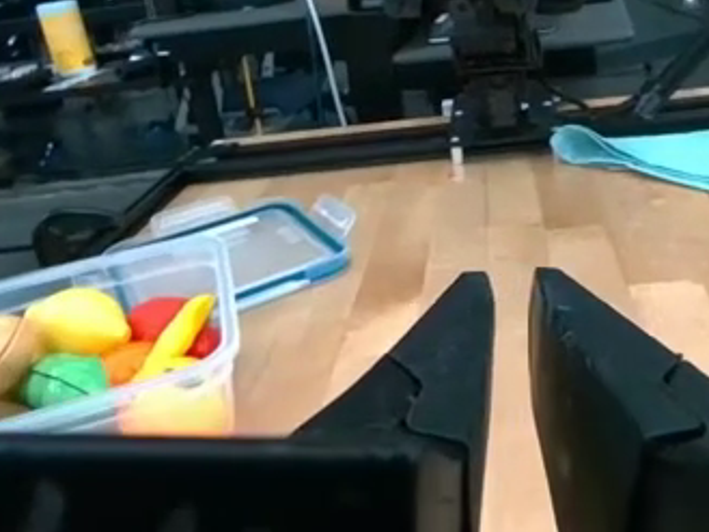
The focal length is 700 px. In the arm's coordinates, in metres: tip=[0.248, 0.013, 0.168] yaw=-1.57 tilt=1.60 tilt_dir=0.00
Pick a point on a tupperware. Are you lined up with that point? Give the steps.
Tupperware: pixel (179, 268)
Going straight down, the gripper lands: below the image
Error right in the image: about -0.205 m
Error up in the image: about 0.316 m
Image right, in the arm's axes = (cos(yaw), sin(yaw)) = (cos(-1.57), sin(-1.57)) = (0.001, -1.000)
Image up, in the arm's axes = (-sin(yaw), cos(yaw)) = (1.000, 0.001)
Move = error right * image right + error up * image up = -0.205 * (0.001, -1.000) + 0.316 * (1.000, 0.001) = (0.316, 0.205) m
Goal = tip + move = (0.248, 0.013) + (0.316, 0.205) = (0.564, 0.218) m
Distance to move = sqrt(0.316^2 + 0.205^2) = 0.377 m
Lined up (within 0.02 m)? 0.377 >= 0.02, so no
